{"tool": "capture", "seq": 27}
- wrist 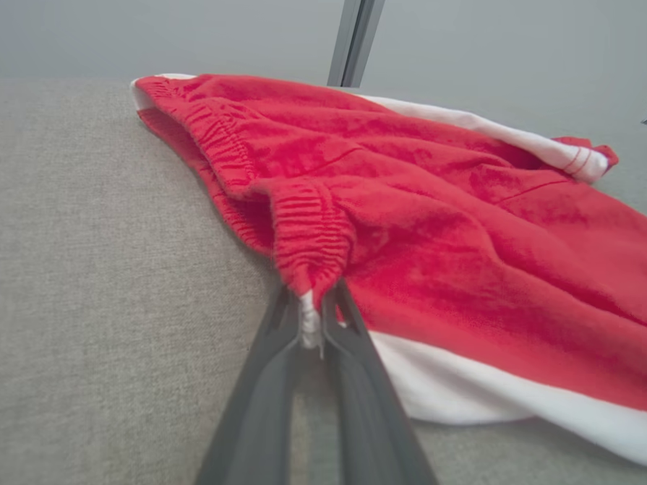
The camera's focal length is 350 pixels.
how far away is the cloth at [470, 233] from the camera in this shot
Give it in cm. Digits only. 12.3
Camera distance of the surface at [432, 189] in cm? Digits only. 14.4
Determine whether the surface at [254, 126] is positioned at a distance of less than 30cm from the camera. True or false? true
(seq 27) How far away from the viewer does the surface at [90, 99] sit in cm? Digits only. 21.9
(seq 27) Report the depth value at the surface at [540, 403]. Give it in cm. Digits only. 11.0
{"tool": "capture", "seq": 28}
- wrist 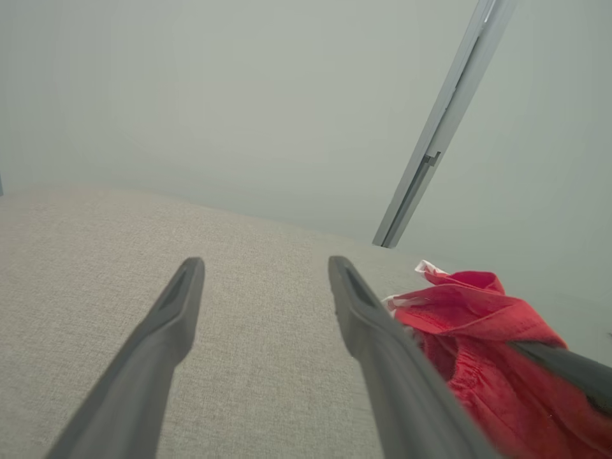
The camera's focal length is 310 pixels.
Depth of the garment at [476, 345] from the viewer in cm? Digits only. 23.4
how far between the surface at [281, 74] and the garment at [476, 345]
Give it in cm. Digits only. 60.2
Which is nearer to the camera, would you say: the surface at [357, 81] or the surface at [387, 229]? surface at [357, 81]
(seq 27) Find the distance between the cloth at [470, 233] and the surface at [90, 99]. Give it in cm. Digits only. 23.5
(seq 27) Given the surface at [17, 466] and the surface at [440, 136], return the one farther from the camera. surface at [440, 136]
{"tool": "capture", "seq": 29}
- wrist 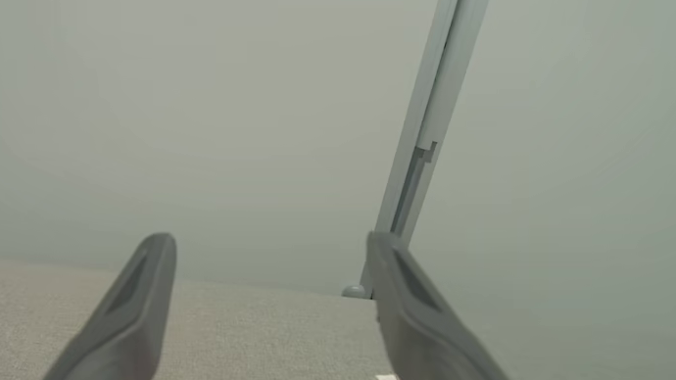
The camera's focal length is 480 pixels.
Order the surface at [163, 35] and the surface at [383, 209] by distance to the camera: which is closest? surface at [163, 35]
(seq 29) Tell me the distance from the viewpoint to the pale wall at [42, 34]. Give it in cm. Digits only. 58.4
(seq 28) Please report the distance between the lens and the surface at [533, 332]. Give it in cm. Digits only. 21.5
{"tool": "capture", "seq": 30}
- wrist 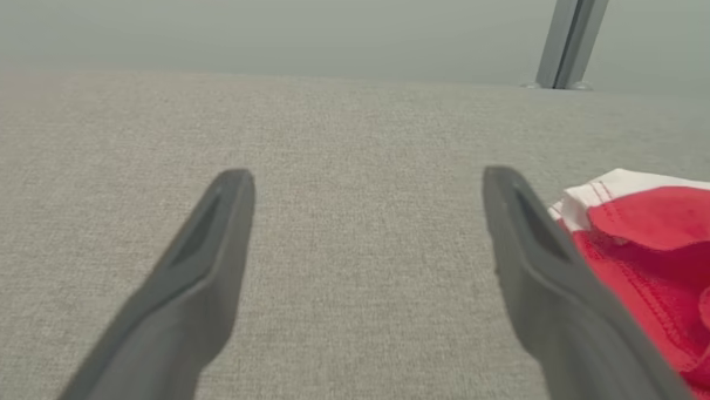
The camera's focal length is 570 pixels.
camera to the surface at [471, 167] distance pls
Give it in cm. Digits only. 32.5
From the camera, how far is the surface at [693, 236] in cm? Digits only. 24.5
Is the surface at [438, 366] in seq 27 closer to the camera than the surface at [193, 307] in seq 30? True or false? false
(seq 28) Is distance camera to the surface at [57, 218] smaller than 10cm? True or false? false
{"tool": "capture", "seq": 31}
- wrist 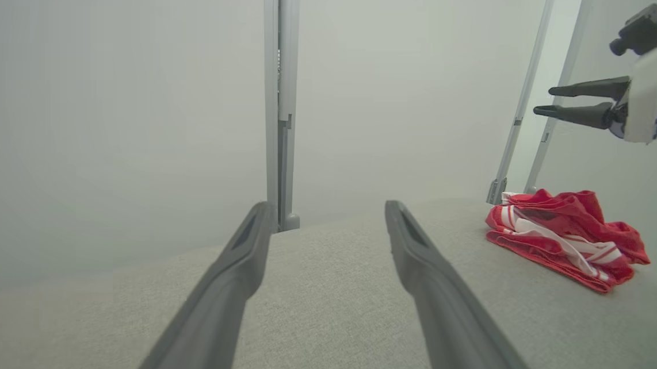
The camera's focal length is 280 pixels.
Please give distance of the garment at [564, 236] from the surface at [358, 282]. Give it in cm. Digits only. 29.5
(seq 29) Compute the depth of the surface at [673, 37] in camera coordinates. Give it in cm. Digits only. 80.4
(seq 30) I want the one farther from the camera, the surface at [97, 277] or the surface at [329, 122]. surface at [329, 122]
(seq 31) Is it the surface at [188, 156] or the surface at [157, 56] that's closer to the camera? surface at [157, 56]
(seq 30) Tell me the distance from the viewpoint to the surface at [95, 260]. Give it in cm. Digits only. 24.9
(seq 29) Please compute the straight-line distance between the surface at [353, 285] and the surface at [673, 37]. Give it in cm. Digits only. 62.9
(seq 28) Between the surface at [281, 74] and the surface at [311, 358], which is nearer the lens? surface at [311, 358]
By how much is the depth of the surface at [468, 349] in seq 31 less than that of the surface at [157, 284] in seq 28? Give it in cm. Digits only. 21.4
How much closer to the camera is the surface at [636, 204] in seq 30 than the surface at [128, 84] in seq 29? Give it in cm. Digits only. 37.8
